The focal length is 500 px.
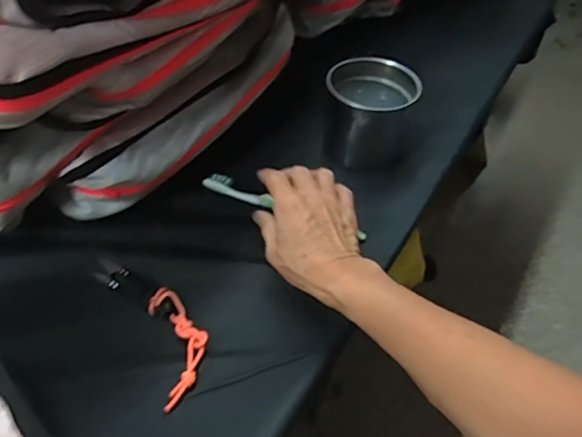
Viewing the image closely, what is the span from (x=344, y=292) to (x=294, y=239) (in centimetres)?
6.3

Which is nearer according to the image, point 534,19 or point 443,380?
point 443,380

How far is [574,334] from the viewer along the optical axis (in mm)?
1328

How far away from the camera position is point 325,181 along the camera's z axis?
1.555 ft

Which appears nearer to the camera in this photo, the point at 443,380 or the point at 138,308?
the point at 443,380

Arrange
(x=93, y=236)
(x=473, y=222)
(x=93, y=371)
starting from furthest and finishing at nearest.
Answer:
(x=473, y=222), (x=93, y=236), (x=93, y=371)

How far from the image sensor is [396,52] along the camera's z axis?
1.019 meters

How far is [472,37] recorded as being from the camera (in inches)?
39.84

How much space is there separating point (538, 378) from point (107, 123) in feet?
1.357

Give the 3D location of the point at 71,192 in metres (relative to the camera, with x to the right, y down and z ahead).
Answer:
(-0.215, -0.026, 0.494)

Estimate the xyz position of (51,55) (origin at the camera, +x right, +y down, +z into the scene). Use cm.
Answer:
(-17.0, -11.6, 35.8)

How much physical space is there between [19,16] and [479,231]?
1.391 m

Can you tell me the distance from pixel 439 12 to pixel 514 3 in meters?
0.145

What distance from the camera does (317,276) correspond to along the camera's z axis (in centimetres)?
40.8

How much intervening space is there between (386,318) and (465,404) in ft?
0.262

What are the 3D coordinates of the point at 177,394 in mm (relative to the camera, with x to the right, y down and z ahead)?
(-90, 139, 400)

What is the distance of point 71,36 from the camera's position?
360 millimetres

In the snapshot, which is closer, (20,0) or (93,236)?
(20,0)

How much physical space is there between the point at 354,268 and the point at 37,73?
27.7 cm

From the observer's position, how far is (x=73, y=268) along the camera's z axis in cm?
47.1

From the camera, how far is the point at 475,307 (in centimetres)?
151.3

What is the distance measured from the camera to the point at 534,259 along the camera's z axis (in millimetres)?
1486

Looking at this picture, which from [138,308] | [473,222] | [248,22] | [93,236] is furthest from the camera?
[473,222]
